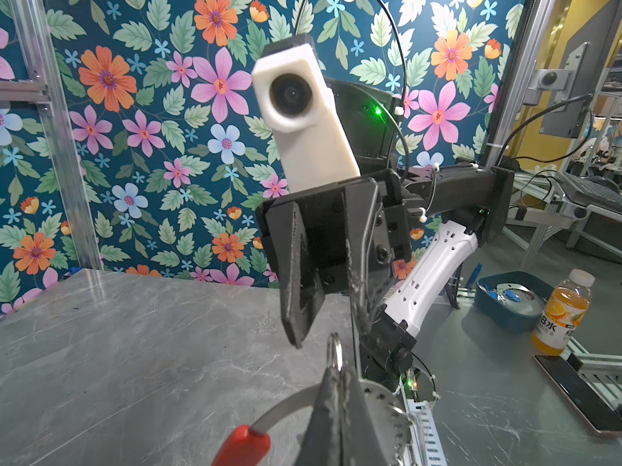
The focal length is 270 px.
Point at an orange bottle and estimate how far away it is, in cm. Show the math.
Location: (567, 304)
Edge pixels: (541, 350), (586, 272)
Span in pixels = sqrt((586 - 541)^2 + (350 - 272)^2) = 90 px
Real span ≈ 19.7 cm
Distance from the camera = focal length * real span / span in pixels = 270 * 19.7 / 90 = 59.1 cm
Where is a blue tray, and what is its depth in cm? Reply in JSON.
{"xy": [516, 322], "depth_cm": 67.1}
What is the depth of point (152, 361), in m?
0.499
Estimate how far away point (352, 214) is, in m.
0.147
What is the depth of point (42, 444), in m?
0.368
